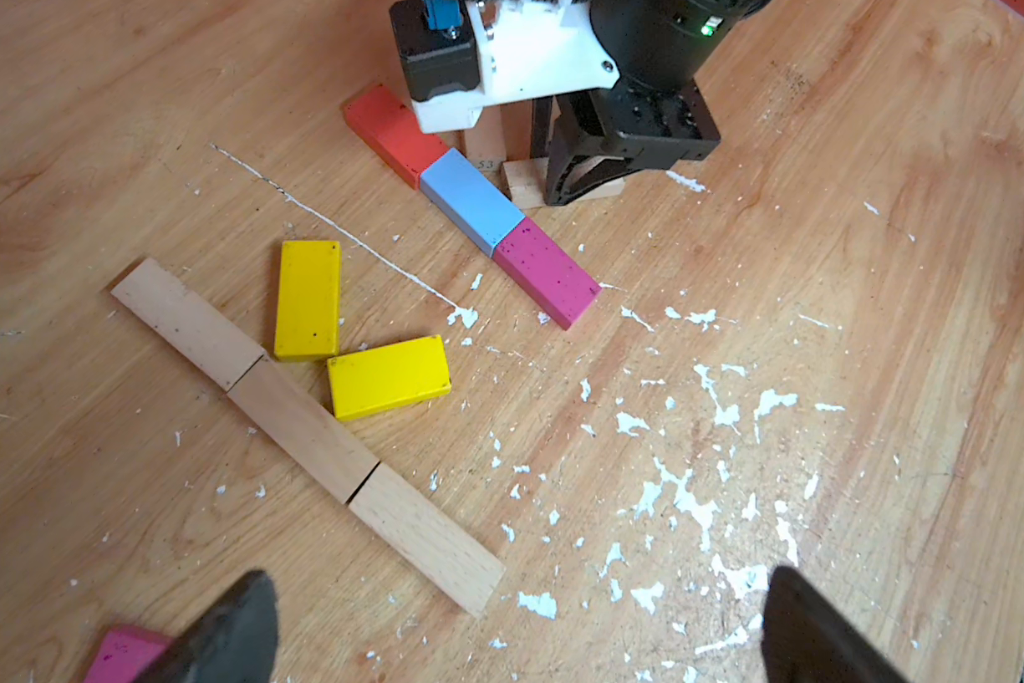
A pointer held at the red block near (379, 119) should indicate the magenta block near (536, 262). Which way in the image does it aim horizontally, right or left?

right

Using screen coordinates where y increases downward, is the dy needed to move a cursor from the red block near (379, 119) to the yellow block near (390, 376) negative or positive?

positive

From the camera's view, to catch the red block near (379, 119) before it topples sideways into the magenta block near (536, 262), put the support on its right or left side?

right

